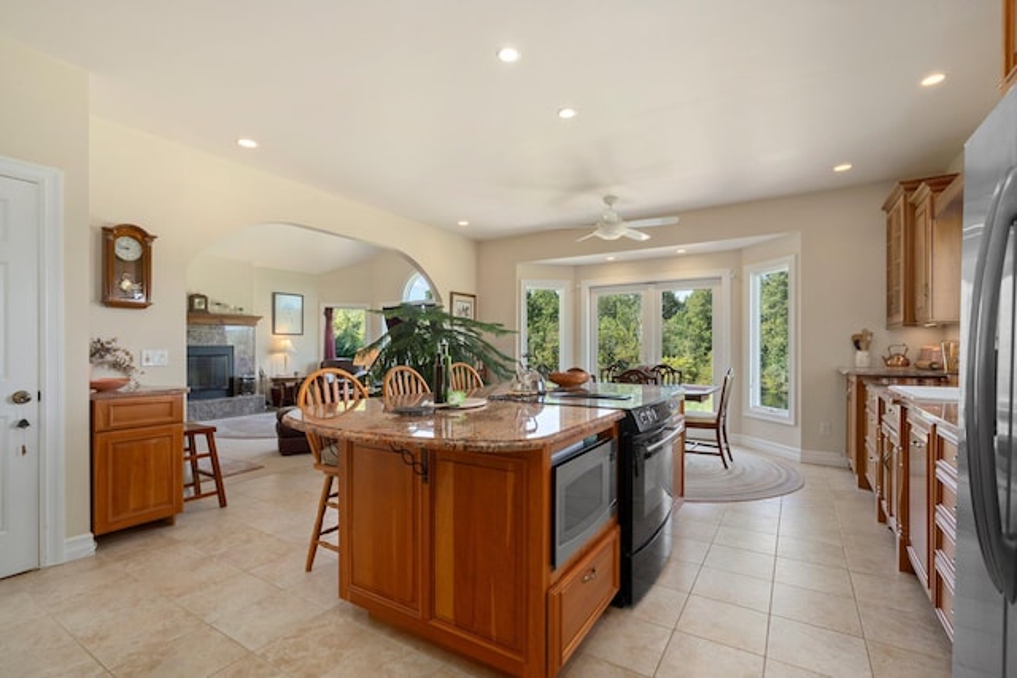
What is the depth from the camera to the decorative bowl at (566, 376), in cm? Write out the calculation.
Edge pixels: (550, 381), (590, 374)
Actual size across the view: about 24.7 cm
Apparent size = sqrt((590 - 550)^2 + (381 - 374)^2) = 41 px
Focal length: about 490 px
Depth = focal length * actual size / apparent size = 490 * 24.7 / 41 = 295.2 cm
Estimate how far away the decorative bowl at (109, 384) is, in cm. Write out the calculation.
Edge pixels: (89, 384), (130, 379)
Actual size across the view: about 25.3 cm
Apparent size = sqrt((130 - 89)^2 + (384 - 379)^2) = 41 px
Depth = focal length * actual size / apparent size = 490 * 25.3 / 41 = 302.4 cm
